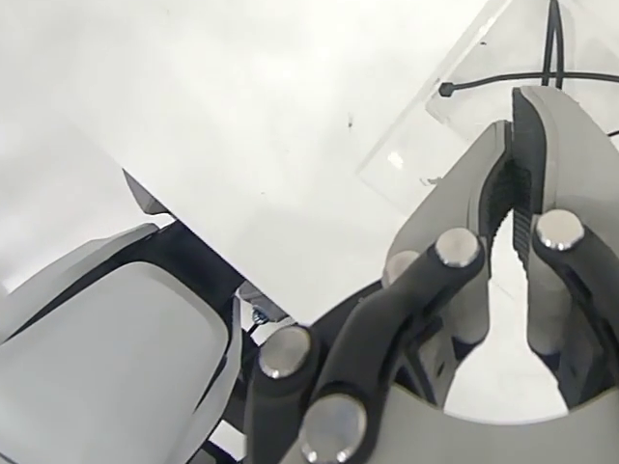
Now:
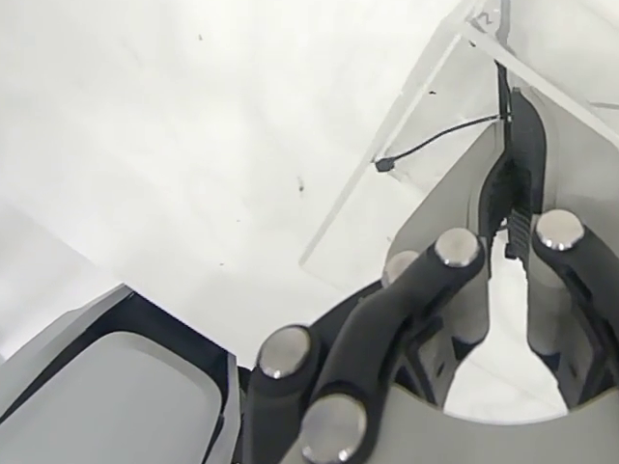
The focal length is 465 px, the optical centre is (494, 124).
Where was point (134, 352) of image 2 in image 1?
[153, 283]
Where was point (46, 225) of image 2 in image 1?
[101, 143]
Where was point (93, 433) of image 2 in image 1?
[106, 352]
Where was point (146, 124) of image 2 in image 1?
[219, 53]
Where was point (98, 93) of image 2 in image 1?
[182, 20]
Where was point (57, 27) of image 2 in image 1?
out of view
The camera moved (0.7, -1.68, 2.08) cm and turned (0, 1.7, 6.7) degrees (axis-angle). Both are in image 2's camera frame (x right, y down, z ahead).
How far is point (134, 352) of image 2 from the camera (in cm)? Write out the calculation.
Same point in image 1: (153, 283)
Lens distortion: too large to triangulate
Depth by eye ≈ 42.6 cm
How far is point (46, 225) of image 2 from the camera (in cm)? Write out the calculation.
Same point in image 1: (101, 143)
Lens distortion: too large to triangulate
Depth by eye ≈ 24.9 cm
